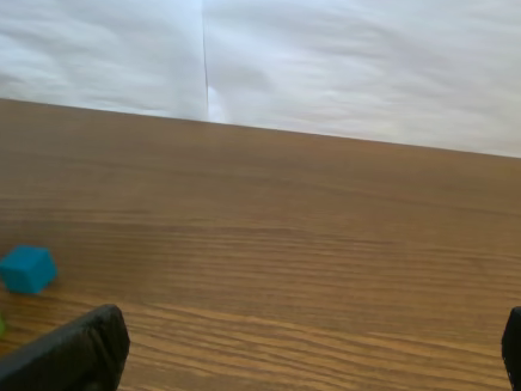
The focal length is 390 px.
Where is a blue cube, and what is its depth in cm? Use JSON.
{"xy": [26, 269], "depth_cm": 30.5}
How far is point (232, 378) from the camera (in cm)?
26.7
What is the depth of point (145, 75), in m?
0.619
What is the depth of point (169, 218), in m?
0.419
